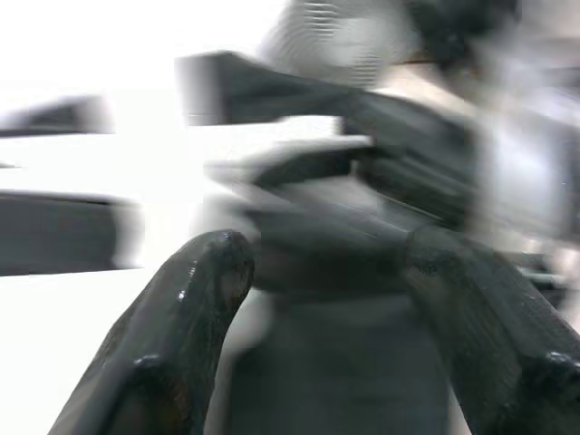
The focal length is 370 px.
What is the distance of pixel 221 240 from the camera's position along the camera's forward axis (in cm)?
8.2

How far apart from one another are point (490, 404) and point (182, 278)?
58mm

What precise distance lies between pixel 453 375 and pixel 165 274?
6.0 cm

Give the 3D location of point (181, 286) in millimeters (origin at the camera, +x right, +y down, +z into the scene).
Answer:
(-20, 12, 66)

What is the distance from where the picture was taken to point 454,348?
73mm

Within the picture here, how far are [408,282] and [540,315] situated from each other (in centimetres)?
4.1

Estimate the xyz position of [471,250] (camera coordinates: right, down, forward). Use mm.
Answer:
(34, 6, 71)

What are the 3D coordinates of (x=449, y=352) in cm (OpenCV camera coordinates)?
(3.2, 2.8, 7.5)

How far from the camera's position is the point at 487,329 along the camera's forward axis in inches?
2.49

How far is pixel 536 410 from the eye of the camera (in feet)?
0.186

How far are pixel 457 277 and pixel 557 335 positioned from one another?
0.019 meters

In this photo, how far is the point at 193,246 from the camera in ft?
0.256

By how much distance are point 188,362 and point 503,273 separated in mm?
56

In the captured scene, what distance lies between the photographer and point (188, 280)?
0.067 meters

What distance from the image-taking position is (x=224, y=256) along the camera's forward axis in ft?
0.257

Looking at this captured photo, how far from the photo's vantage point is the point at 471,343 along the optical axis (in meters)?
0.067

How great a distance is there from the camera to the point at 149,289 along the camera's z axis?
67mm

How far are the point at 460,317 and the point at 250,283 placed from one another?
0.052 m
